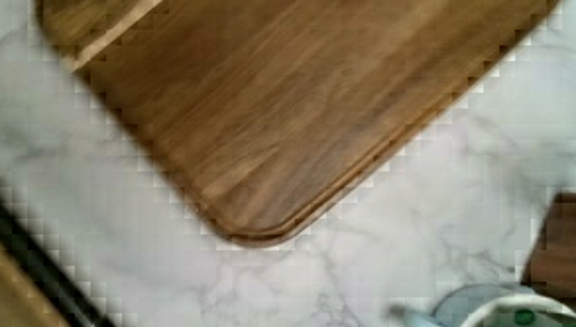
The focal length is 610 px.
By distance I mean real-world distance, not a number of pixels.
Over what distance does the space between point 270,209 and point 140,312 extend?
0.452 ft

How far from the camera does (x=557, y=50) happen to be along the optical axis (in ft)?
1.733

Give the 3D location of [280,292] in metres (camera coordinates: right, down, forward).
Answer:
(-0.007, 0.107, 0.512)

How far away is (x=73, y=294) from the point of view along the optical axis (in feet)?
1.379

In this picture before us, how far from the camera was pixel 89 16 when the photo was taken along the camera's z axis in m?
0.500

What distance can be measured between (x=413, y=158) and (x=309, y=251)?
118 millimetres

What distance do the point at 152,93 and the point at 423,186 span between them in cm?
24.1

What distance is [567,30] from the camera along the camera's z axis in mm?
529

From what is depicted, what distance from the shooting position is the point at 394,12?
50.7cm

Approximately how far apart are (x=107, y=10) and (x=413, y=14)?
0.846ft

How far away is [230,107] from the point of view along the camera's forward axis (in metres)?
0.501

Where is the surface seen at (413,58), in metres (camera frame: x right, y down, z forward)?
(0.105, -0.088, 0.507)

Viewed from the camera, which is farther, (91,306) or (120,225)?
(120,225)

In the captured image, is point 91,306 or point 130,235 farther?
point 130,235

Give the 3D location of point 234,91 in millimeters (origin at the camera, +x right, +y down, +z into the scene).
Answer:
(-44, -60, 501)

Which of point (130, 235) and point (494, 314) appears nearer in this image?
point (494, 314)

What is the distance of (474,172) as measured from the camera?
20.53 inches

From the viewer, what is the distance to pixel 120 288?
0.507 metres

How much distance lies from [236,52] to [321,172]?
122 millimetres

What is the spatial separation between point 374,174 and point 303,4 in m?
0.154

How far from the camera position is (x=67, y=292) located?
1.374 feet
